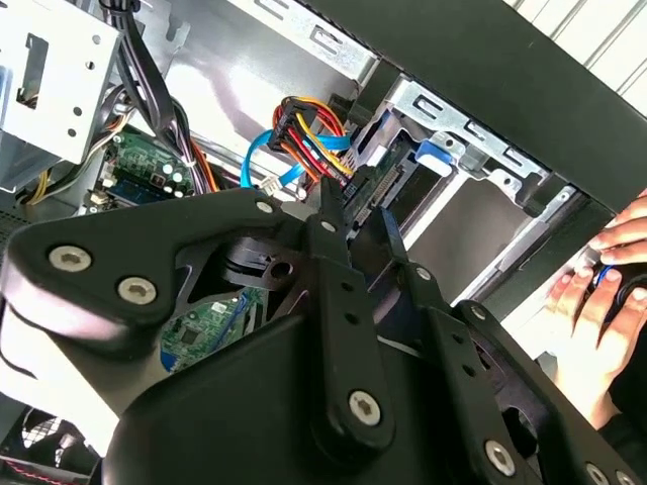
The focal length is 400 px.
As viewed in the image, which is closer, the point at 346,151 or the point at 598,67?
the point at 346,151

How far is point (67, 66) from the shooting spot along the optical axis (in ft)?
0.49

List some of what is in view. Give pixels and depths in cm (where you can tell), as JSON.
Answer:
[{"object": "metal drive cage", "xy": [465, 151], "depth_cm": 18.1}, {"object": "blue cable", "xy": [247, 168]}, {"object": "green circuit board", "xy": [141, 167], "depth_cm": 32.5}]

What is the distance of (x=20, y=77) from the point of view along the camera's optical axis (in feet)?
0.50

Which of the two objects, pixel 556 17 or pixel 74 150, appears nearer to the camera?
pixel 74 150

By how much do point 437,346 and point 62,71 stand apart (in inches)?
6.52

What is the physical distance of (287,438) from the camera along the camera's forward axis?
6.2 cm

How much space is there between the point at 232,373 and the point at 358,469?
0.084 feet

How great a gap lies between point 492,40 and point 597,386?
1.416 ft

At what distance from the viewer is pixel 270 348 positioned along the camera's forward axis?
7.6 centimetres

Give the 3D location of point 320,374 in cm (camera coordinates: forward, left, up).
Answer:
(6.9, 0.0, -2.3)

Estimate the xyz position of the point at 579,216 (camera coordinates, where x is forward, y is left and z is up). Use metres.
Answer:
(0.180, -0.117, 0.011)

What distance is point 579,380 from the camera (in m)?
0.43

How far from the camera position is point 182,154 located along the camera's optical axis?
266 millimetres

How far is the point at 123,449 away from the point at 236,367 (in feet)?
0.07

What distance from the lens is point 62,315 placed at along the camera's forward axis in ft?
0.20

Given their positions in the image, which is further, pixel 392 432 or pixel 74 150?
pixel 74 150

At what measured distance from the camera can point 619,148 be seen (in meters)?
0.16
